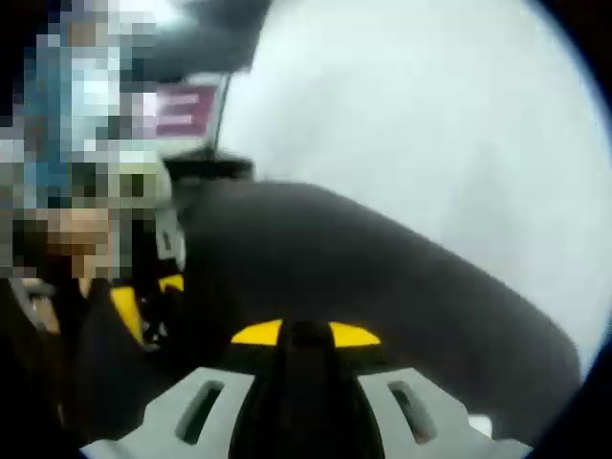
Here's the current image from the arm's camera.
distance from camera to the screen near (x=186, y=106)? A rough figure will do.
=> Around 524 millimeters.
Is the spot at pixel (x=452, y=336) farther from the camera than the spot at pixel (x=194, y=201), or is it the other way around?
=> The spot at pixel (x=194, y=201).
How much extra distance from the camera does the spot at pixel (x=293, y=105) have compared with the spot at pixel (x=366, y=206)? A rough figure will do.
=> Around 219 millimeters.
